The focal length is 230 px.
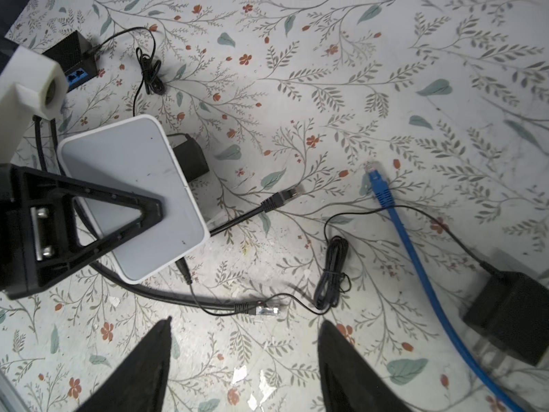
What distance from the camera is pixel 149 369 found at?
0.07 metres

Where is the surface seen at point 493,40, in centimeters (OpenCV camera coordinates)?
(22.1, -15.9, 26.5)

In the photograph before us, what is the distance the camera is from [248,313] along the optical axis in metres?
0.23

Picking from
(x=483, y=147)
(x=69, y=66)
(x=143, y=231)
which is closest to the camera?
(x=143, y=231)

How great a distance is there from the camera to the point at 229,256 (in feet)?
0.80

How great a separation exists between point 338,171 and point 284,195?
62 millimetres

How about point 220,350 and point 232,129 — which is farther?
point 232,129

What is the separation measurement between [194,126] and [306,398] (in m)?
0.29

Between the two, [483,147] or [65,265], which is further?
[483,147]

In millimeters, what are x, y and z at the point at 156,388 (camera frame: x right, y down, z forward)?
(-38, 55, 71)

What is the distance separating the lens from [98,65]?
0.33m

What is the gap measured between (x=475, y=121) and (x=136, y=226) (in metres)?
0.32

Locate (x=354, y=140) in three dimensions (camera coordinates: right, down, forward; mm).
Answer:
(83, -66, 258)

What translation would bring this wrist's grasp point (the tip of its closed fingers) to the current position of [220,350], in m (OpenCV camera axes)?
(-0.041, 0.085, 0.131)

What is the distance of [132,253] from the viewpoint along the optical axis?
6.04 inches

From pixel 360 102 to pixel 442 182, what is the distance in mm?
110

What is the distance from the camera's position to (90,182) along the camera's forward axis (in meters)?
0.14

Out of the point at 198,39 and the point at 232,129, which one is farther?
the point at 198,39

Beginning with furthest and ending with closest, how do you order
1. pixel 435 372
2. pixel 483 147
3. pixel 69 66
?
pixel 69 66 → pixel 483 147 → pixel 435 372

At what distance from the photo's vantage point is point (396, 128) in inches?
10.07

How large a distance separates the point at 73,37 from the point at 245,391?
0.51 m

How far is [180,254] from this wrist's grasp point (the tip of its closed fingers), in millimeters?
98

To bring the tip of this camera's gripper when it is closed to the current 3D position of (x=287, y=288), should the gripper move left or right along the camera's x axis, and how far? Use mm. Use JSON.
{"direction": "right", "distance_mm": 25}

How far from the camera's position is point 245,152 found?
0.885 ft

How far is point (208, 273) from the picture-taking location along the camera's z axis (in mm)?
243

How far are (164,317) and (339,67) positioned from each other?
1.081 feet

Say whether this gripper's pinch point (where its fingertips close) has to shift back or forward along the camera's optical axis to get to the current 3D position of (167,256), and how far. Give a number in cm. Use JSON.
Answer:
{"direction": "forward", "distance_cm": 7.2}
